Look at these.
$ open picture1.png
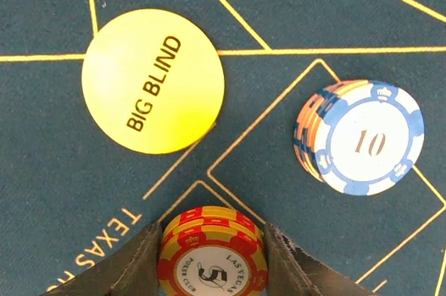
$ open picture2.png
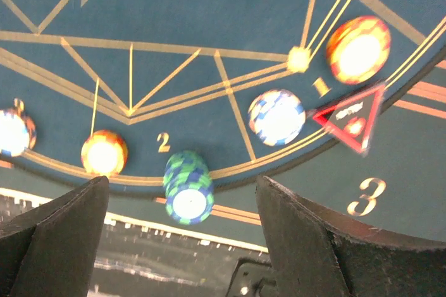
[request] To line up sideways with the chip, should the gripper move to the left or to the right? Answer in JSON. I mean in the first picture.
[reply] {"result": "right"}
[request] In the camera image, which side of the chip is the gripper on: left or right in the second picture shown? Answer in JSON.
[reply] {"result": "right"}
